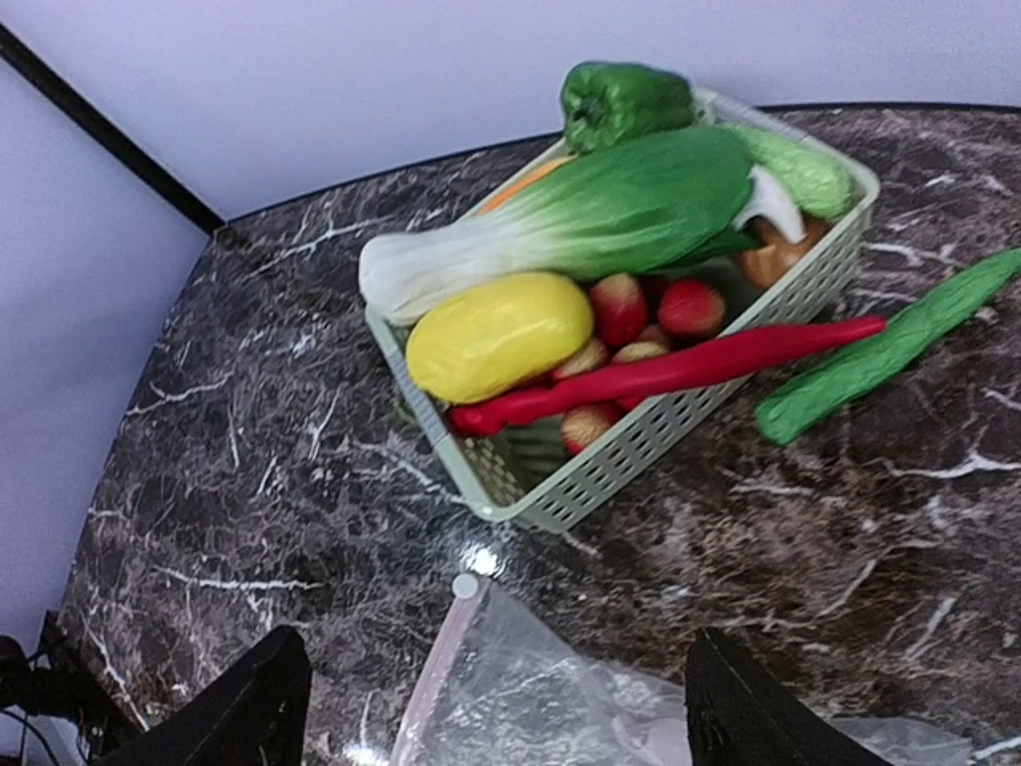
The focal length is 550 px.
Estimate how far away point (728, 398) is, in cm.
32.2
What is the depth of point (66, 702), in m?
0.447
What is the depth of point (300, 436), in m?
0.484
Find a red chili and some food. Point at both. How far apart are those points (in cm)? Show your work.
Red chili: pixel (728, 358), depth: about 22.7 cm
Food: pixel (501, 334), depth: about 27.0 cm
Difference across the image: about 10.1 cm
Depth difference = 27.0 - 22.7 = 4.3 cm
Distance = sqrt(difference across the image^2 + depth difference^2) = sqrt(10.1^2 + 4.3^2) = 11.0 cm
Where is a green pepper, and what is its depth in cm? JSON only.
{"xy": [611, 102], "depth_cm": 31.0}
